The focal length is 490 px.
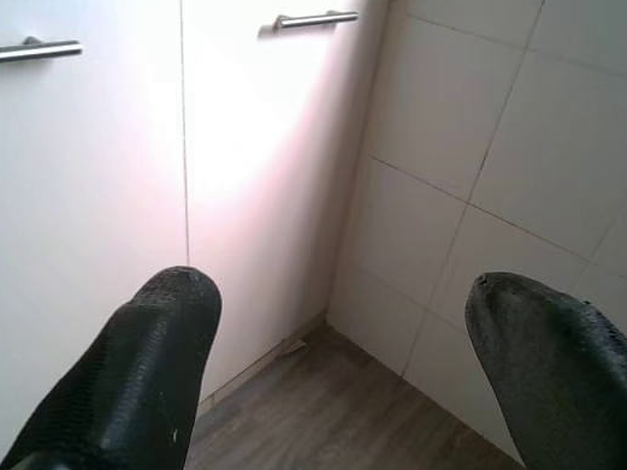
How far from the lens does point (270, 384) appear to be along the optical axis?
0.974 metres

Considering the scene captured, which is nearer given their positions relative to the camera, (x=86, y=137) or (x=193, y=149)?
(x=86, y=137)

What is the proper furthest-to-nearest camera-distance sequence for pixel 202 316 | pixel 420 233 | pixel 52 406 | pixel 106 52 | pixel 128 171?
pixel 420 233
pixel 128 171
pixel 106 52
pixel 202 316
pixel 52 406

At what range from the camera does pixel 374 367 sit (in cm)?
106.1

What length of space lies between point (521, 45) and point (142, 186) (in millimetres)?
515

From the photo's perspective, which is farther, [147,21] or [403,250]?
[403,250]

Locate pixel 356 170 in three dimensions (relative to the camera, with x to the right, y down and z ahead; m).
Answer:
(0.076, -0.115, 0.870)

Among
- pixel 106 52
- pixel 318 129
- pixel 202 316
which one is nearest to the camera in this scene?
pixel 202 316

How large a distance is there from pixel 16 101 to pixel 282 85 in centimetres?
31.3

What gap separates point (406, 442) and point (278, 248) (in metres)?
0.461

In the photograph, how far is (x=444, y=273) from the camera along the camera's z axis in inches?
34.66

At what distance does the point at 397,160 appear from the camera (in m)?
0.849

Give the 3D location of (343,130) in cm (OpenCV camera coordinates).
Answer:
(4.7, -16.5, 77.4)

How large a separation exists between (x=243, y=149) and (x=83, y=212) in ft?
0.696

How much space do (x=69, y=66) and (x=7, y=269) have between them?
0.200 m

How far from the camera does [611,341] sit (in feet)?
0.224

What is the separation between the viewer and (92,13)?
1.290 ft

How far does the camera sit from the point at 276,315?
2.985ft

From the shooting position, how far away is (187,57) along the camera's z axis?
485 mm

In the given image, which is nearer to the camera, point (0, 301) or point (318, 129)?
point (0, 301)

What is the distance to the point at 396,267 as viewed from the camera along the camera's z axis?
945 millimetres

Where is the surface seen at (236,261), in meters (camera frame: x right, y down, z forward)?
(-0.114, 0.040, 0.723)

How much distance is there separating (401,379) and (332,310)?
0.212m
